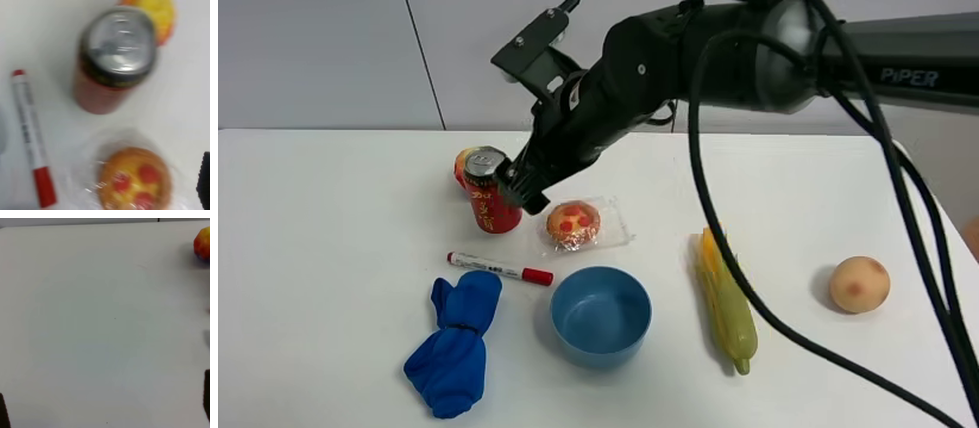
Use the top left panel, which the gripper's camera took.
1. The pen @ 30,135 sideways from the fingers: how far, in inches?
I'd say 2.5 in to the left.
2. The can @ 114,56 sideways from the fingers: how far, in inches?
I'd say 0.5 in to the right.
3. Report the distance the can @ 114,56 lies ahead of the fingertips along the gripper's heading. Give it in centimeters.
Something like 8.5 cm.
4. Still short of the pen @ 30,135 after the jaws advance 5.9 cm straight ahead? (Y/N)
Y
